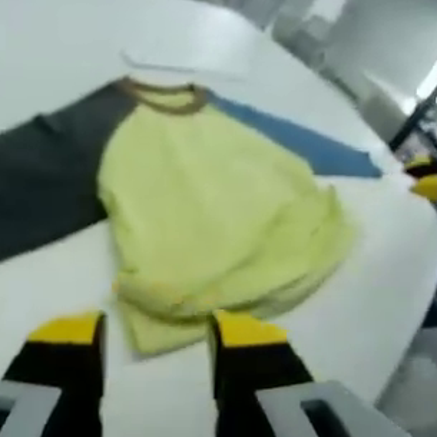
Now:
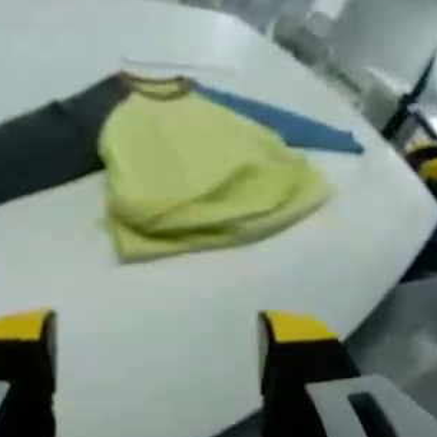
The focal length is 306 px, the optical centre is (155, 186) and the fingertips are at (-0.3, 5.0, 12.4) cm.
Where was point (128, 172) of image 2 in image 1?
[137, 225]
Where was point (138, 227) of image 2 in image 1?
[157, 314]
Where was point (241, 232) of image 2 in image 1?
[274, 304]
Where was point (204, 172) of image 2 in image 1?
[231, 222]
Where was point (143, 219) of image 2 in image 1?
[165, 307]
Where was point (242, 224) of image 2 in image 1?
[277, 295]
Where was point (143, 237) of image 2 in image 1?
[163, 323]
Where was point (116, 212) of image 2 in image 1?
[129, 297]
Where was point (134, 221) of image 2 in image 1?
[152, 308]
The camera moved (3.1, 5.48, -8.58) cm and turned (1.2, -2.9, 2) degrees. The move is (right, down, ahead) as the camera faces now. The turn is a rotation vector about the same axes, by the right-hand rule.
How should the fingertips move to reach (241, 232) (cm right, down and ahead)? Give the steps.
Match in image 1: (274, 304)
Lens distortion: too large to triangulate
Depth ≈ 31.8 cm
Right of the camera ≈ 9.3 cm
Down from the camera ≈ 4.9 cm
From the fingertips = (right, down, depth) - fingertips = (9.3, 4.9, 31.8) - (-0.3, 5.0, 12.4) = (9.6, -0.1, 19.4) cm
Is that point where the fingertips would close? no
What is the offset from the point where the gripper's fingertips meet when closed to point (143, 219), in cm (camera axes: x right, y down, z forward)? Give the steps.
Match in image 1: (165, 307)
Lens distortion: small
Without the rotation = (165, 307) rotated by (-1.2, 2.9, -2) degrees = (185, 314)
Shift in y = 314 - 219 = 95 px
Pixels from centre = 314 - 186 = 128 px
Depth = (focal length × move down - pixels from centre × move ahead) / shift = (306 × 5.48 - 128 × (-8.58)) / 95 = (1676.88 - (-1098.24)) / 95 = 2775.12 / 95 = 29.2 cm
Right of the camera = (x - centre x) × depth / focal length = (143 - 155) × 29.2 / 306 = -1.1 cm
Down from the camera = (y - centre y) × depth / focal length = (219 - 186) × 29.2 / 306 = 3.1 cm
From the fingertips = (right, down, depth) - fingertips = (-1.1, 3.1, 29.2) - (-0.3, 5.0, 12.4) = (-0.8, -1.9, 16.8) cm
Is that point where the fingertips would close? no
